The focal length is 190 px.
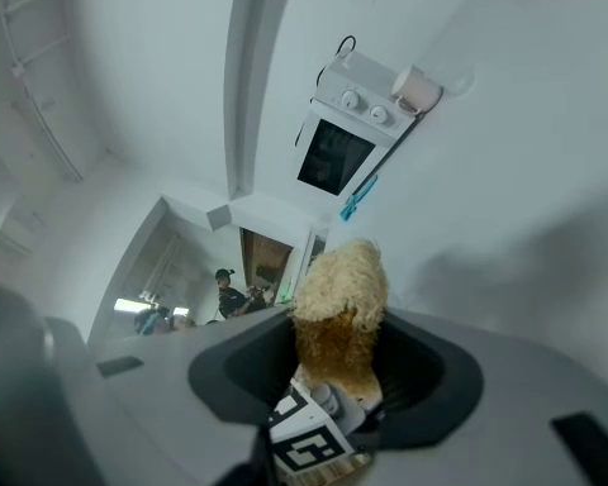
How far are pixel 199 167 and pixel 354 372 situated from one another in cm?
159.6

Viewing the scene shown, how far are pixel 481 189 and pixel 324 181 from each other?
50.5 cm

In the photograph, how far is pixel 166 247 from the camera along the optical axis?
3.383 meters

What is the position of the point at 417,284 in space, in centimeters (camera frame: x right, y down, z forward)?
(15.6, 6.2, 24.0)

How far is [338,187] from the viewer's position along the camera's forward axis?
2.061ft

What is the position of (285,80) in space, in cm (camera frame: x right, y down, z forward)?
(-11.3, -75.8, 71.1)

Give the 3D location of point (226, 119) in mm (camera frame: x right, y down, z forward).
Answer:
(-449, -653, 890)

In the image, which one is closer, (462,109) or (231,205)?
(462,109)

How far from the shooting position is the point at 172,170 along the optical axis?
1.442 meters

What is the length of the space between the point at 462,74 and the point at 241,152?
4.366ft

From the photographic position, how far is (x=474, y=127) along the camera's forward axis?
18.0cm

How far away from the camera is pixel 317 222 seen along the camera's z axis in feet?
5.339

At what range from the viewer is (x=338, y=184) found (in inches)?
24.08

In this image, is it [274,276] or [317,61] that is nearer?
[317,61]

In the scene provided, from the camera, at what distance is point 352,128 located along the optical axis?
40.5 centimetres

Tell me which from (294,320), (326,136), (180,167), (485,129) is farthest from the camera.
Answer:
(180,167)

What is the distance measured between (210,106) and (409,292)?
3.798ft

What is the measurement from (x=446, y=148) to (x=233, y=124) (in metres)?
1.148

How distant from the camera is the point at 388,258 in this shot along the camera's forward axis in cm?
33.4

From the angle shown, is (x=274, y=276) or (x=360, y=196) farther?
(x=274, y=276)

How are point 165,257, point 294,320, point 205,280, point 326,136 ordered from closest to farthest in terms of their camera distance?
point 294,320 < point 326,136 < point 165,257 < point 205,280

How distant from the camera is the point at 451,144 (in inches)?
8.94

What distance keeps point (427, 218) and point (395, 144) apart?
300 millimetres
